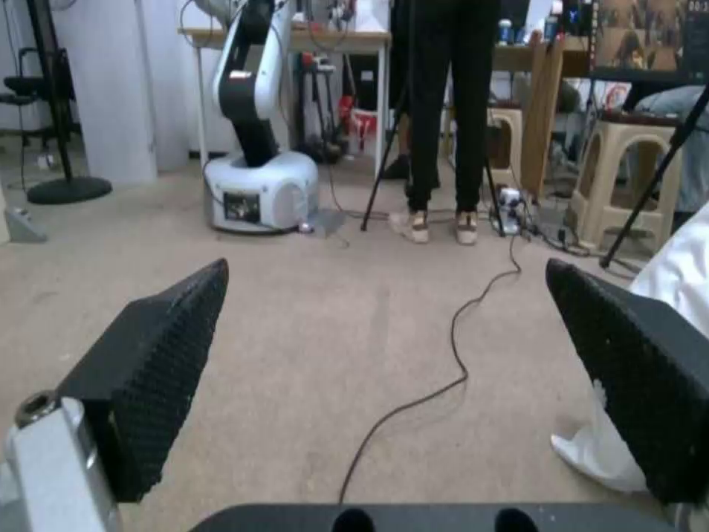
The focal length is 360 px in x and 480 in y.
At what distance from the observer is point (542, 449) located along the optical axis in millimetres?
791

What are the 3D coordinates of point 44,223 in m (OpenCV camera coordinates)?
(-1.608, -0.166, 1.866)

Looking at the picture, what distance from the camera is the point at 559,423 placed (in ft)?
2.803

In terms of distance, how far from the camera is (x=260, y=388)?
0.916m

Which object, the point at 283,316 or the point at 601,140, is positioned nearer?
the point at 283,316

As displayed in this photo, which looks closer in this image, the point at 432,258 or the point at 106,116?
the point at 432,258

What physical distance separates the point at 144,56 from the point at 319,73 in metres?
1.535

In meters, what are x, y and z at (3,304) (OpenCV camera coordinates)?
(-1.173, 0.096, 1.205)

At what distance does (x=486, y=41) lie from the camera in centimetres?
155.7

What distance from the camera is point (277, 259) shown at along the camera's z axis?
1.554 metres

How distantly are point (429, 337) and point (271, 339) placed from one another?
19.05 inches

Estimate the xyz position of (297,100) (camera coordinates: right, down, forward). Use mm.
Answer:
(-490, -1071, 3128)

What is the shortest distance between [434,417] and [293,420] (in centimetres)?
32.9

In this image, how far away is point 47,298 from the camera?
1.249 metres

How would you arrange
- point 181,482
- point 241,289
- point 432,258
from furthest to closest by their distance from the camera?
1. point 432,258
2. point 241,289
3. point 181,482

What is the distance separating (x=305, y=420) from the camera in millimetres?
838

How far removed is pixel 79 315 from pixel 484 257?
157.3 cm

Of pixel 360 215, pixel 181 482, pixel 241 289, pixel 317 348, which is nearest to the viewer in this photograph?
pixel 181 482

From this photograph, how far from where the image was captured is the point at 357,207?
2177 millimetres

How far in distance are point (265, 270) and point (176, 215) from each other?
0.860 meters

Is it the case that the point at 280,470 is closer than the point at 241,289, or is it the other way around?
the point at 280,470

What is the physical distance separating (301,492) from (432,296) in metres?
0.794

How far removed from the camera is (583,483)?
0.723m
